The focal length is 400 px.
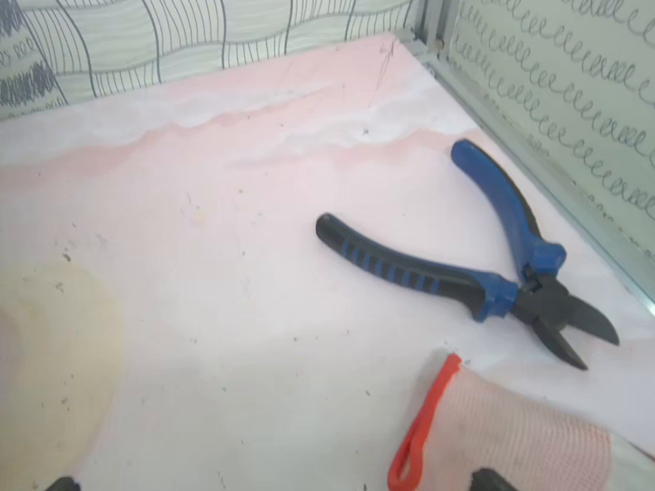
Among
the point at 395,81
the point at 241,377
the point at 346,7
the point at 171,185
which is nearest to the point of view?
the point at 241,377

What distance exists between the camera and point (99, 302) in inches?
8.82

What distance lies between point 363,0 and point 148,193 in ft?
0.97

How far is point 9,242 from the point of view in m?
0.25

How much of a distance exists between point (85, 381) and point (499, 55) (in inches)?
16.77

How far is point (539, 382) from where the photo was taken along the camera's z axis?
20.6 cm

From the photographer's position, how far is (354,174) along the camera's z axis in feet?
0.99

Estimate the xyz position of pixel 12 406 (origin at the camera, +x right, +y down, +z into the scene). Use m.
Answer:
(-0.164, 0.078, 0.182)

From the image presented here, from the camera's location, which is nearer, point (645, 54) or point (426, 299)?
point (426, 299)

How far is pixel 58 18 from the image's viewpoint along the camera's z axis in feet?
1.11

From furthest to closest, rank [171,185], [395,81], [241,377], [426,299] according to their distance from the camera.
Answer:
1. [395,81]
2. [171,185]
3. [426,299]
4. [241,377]

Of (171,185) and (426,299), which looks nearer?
(426,299)

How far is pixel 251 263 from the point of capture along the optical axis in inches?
9.74

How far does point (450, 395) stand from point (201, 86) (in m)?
0.33

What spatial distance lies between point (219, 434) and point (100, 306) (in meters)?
0.11

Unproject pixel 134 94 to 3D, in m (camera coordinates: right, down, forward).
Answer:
(-0.184, -0.133, 0.365)

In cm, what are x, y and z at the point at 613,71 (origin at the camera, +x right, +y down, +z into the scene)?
(19.2, -11.0, 31.6)

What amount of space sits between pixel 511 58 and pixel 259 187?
264mm

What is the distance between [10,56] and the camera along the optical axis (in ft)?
1.12

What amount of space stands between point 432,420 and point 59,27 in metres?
0.42

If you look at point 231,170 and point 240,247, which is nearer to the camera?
point 240,247

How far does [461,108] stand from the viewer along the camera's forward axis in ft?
1.16

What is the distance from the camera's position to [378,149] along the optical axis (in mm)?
319
